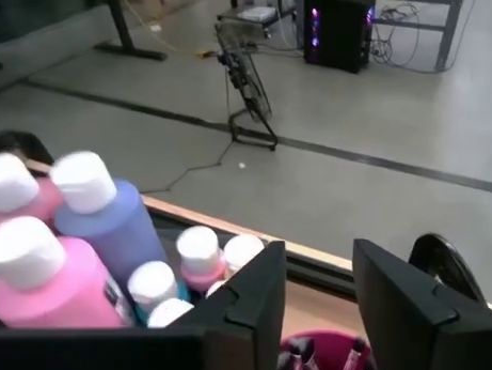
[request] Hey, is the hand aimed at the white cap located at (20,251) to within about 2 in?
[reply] no
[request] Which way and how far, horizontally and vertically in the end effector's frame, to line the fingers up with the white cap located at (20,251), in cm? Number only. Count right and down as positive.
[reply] [-13.3, 2.3]
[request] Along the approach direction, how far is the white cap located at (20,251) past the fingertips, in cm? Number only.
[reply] 3.8
